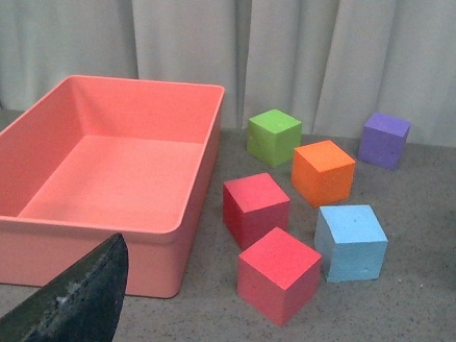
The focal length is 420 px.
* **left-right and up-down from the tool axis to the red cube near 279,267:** 9 mm right, 207 mm down.
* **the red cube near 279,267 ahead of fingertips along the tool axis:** 218 mm.
